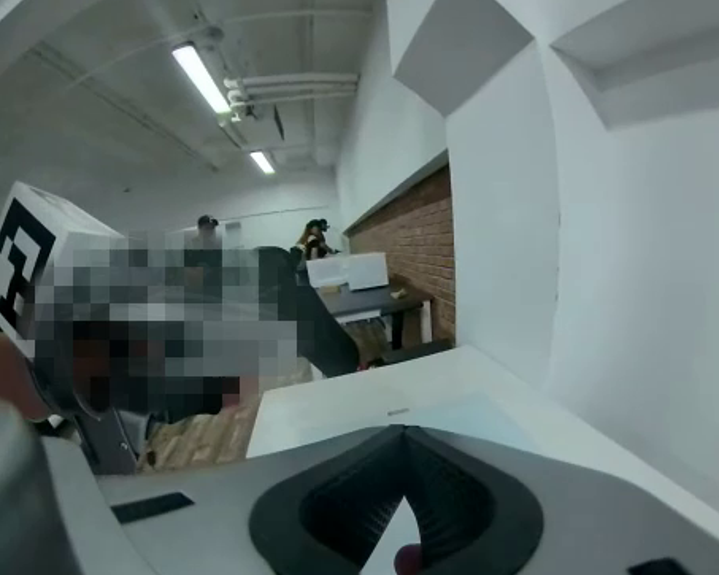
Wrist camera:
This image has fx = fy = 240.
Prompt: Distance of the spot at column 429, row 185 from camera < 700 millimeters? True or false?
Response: False

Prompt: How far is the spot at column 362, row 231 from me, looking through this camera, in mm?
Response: About 3495 millimeters

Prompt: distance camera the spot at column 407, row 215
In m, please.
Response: About 1.658 meters

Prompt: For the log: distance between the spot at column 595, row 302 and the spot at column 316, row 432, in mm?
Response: About 641 millimeters

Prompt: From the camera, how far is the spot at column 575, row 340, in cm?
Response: About 36.3 centimeters

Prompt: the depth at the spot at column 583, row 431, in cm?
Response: About 25.2 centimeters

